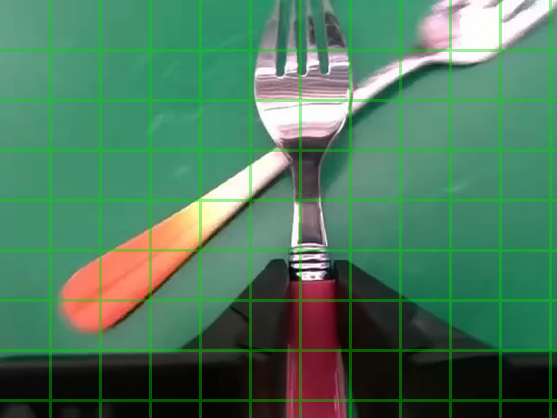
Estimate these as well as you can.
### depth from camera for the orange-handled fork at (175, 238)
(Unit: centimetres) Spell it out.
twelve centimetres

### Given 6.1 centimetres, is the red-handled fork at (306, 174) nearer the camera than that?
no

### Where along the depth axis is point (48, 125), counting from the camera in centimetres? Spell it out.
thirteen centimetres

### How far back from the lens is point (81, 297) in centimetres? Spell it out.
twelve centimetres

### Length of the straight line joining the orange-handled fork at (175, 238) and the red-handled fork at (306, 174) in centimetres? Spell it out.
five centimetres

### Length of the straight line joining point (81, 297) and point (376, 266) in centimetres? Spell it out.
nine centimetres

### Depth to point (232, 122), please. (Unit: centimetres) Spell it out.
thirteen centimetres

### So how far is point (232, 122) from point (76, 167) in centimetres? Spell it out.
six centimetres

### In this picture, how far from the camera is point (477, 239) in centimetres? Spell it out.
eleven centimetres

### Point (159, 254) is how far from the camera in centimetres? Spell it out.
twelve centimetres

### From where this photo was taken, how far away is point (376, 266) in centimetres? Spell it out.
eleven centimetres

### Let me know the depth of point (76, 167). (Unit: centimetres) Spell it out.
thirteen centimetres

